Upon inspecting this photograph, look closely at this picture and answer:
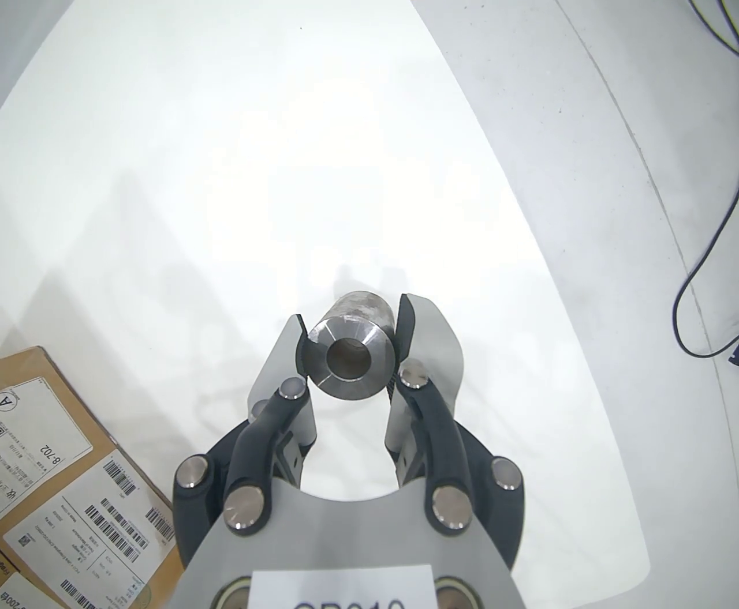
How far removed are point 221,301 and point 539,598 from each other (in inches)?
13.81

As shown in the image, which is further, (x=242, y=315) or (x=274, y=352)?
(x=242, y=315)

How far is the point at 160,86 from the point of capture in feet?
0.494

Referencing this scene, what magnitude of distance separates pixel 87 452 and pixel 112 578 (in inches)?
3.85

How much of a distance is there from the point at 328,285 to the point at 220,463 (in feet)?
0.366

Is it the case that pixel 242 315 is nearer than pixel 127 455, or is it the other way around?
pixel 242 315

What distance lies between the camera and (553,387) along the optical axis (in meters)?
0.167

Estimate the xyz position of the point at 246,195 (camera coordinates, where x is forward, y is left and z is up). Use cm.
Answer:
(16.2, 6.6, 6.3)

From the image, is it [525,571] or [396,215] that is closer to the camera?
[396,215]

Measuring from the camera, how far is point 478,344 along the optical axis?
0.167 m

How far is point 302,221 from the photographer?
6.38 inches

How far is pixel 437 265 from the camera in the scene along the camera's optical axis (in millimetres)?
158

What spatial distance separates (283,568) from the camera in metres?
0.051

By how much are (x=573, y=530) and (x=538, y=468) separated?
6.8 centimetres

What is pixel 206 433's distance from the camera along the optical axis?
0.711 ft

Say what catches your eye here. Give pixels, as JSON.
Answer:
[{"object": "cable", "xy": [706, 257]}]

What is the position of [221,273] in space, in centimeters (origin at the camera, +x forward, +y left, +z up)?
(17.8, 8.8, 1.9)

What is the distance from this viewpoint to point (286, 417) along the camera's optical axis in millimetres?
79
